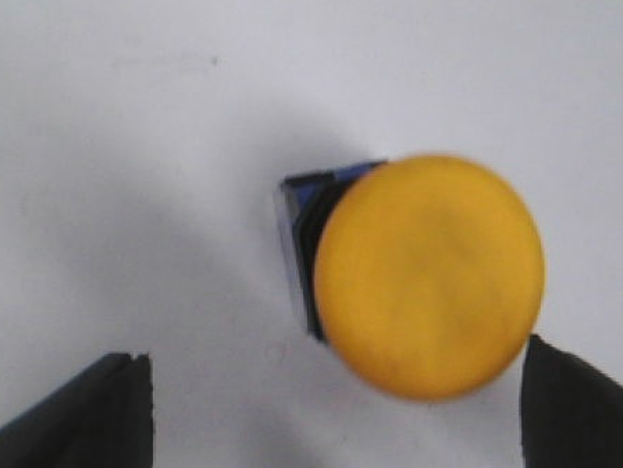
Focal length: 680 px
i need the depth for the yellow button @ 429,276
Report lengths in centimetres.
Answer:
That's 10.6 cm.
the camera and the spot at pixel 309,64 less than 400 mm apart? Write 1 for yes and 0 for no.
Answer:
1
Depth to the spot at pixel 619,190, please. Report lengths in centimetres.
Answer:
About 19.5 cm.
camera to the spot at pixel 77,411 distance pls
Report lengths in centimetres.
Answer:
It's about 9.3 cm away.
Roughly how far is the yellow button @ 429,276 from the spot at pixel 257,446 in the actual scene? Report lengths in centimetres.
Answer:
About 9.3 cm, straight-line.
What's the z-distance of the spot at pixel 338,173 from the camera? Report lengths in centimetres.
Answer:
16.1 cm, roughly.
